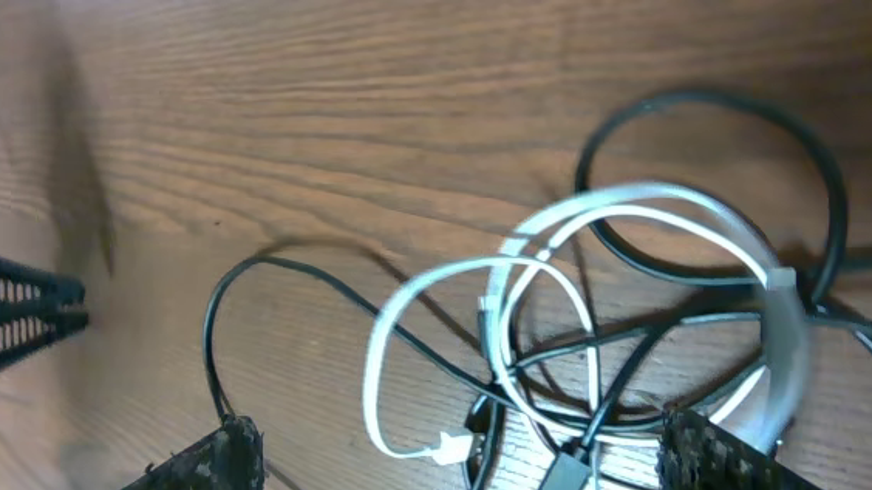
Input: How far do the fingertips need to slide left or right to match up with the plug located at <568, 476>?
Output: Relative to the jaws, the side-to-side position of the plug located at <568, 476> is 5 cm right.
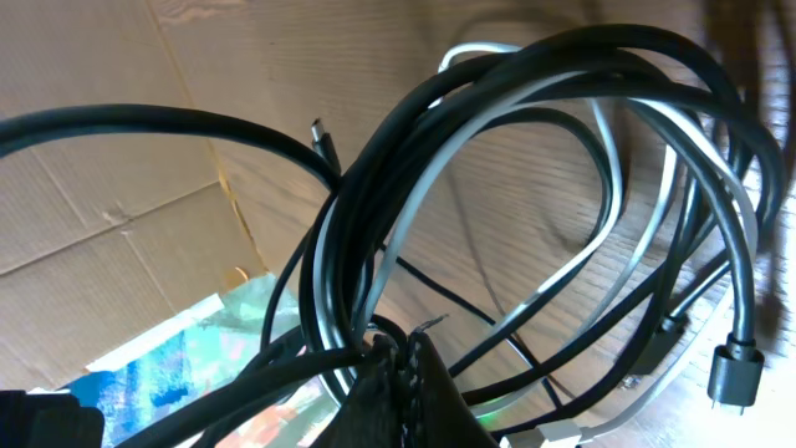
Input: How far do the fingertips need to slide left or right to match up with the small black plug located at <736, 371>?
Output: Relative to the jaws, the side-to-side position of the small black plug located at <736, 371> is 11 cm right.
